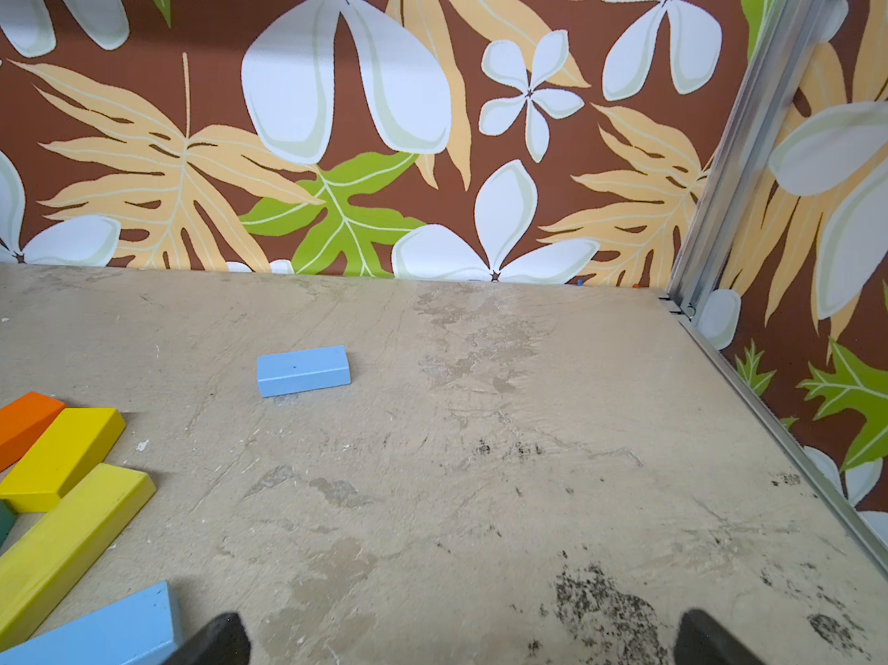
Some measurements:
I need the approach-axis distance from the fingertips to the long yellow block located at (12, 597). Around 6.2 cm
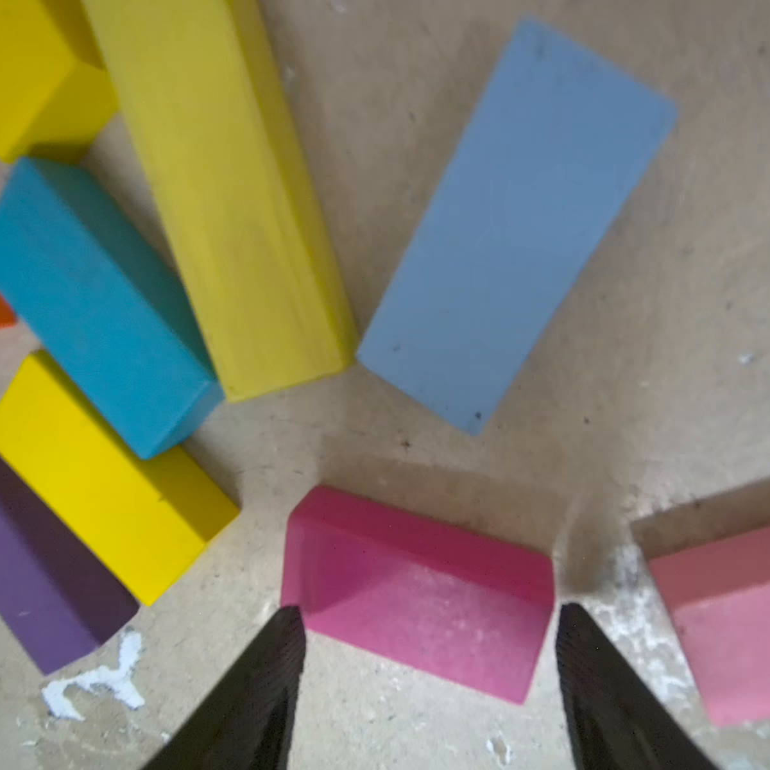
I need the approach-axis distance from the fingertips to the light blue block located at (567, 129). Around 1.6 cm
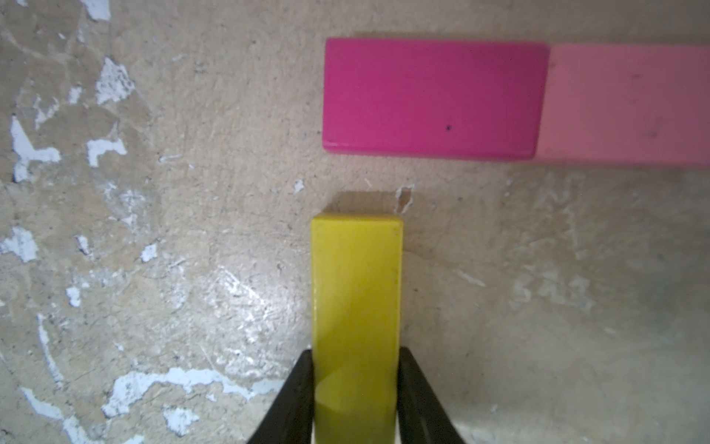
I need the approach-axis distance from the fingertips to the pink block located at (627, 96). Around 1.2 cm
